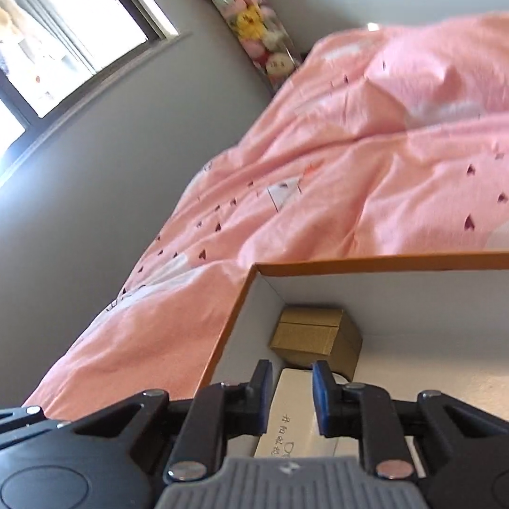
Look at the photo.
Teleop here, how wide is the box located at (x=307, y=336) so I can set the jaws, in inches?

2.1 inches

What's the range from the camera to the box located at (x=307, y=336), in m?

0.293 metres

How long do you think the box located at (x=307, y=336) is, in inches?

3.1 inches

